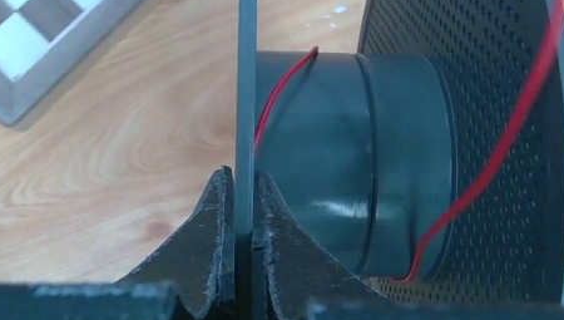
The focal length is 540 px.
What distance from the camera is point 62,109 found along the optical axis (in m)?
0.348

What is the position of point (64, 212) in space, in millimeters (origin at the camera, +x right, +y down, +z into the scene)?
(-140, 34, 342)

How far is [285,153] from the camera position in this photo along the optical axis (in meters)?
0.155

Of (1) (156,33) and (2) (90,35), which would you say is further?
(1) (156,33)

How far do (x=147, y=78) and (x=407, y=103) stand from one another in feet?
0.767

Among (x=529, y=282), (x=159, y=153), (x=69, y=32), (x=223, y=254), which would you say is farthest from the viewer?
(x=159, y=153)

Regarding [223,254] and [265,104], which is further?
[265,104]

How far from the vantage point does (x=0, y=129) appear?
0.340 metres

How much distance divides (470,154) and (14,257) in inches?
11.52

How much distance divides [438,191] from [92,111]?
25.7cm

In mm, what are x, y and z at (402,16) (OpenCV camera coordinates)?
(44, -52, 198)

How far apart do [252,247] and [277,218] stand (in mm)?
12

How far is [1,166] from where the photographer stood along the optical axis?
1.111 feet

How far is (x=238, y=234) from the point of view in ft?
0.331

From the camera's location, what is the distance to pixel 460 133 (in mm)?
158

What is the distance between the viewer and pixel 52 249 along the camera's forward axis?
339mm

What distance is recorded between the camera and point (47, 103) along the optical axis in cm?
33.6

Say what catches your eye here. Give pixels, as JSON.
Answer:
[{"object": "wire", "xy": [529, 82]}]
